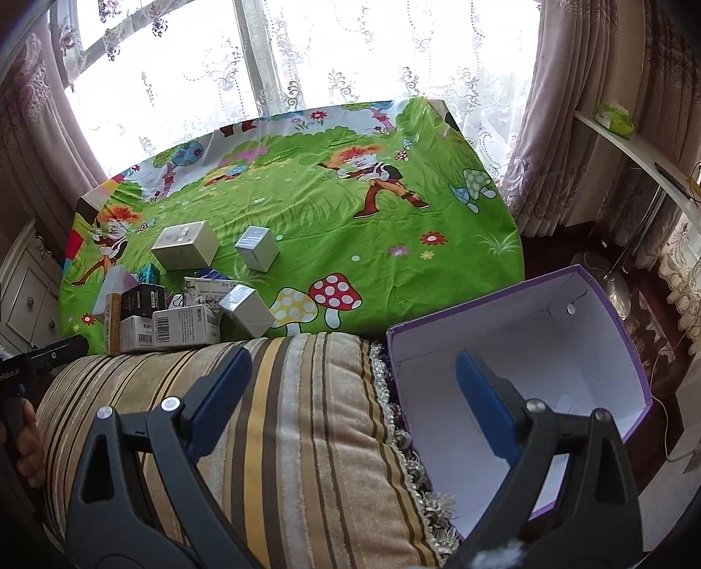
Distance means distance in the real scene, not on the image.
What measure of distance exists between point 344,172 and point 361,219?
15.2 cm

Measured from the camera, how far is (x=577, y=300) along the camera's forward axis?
30.1 cm

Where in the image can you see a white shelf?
(635, 153)

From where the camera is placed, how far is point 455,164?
15.74 inches

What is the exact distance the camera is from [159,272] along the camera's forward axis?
1.160ft

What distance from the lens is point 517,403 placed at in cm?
6.8

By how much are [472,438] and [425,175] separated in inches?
16.28

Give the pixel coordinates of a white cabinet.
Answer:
(26, 289)

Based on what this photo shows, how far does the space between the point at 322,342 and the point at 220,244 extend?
0.260 meters

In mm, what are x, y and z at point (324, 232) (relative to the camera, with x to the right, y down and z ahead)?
(-43, -56, 378)

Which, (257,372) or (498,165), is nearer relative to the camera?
(257,372)

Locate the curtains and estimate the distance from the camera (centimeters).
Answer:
[556,109], 56.1 centimeters

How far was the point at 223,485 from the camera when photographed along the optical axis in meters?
0.099

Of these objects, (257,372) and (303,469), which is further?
(257,372)

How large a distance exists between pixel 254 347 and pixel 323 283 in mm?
123

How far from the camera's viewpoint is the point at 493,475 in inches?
8.94

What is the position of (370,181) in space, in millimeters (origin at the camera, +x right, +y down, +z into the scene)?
(27, -158, 453)

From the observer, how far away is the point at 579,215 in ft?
3.331

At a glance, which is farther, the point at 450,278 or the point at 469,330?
the point at 469,330

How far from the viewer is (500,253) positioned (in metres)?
0.321

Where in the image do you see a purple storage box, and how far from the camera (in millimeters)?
[517,345], 341 millimeters
